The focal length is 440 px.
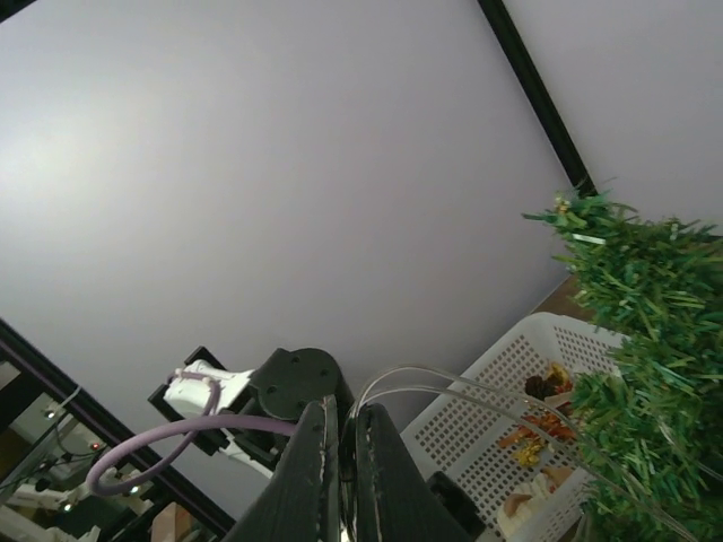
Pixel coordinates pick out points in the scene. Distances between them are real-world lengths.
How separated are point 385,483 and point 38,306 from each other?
81.1 cm

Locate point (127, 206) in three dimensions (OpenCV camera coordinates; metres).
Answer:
(-0.376, -0.105, 0.708)

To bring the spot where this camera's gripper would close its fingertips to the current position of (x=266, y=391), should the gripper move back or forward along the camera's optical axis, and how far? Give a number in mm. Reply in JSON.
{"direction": "forward", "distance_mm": 206}

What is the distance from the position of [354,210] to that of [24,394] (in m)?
0.70

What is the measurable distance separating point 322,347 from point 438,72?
1.893ft

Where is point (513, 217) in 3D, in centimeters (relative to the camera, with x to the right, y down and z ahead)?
(33.5, -11.7, 95.6)

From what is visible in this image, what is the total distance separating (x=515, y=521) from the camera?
22.32 inches

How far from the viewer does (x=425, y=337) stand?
0.93 meters

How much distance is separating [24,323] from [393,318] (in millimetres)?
635

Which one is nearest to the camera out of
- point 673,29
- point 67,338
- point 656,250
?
point 656,250

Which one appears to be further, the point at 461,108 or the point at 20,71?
the point at 461,108

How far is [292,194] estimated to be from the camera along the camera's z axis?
79.1 cm

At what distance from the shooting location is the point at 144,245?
72.6cm

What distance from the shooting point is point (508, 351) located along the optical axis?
73.6cm

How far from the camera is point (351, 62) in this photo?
791 mm

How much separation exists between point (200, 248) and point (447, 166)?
0.50 metres

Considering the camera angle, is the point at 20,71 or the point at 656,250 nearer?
the point at 656,250

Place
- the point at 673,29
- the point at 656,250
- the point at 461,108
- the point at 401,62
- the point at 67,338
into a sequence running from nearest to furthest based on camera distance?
the point at 656,250 < the point at 673,29 < the point at 67,338 < the point at 401,62 < the point at 461,108

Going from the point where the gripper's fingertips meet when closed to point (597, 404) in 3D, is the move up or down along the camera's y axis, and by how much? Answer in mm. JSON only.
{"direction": "down", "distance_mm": 56}

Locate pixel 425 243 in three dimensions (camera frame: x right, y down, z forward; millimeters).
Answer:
(134, -56, 896)

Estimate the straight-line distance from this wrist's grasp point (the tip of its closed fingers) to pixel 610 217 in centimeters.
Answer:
13.8

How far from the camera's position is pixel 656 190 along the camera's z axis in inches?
33.25

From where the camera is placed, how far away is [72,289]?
27.67 inches

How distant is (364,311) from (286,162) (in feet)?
1.05

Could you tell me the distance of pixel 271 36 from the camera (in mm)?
739

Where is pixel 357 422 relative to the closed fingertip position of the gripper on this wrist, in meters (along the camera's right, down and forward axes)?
(-0.002, -0.005, -0.011)

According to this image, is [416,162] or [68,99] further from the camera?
[416,162]
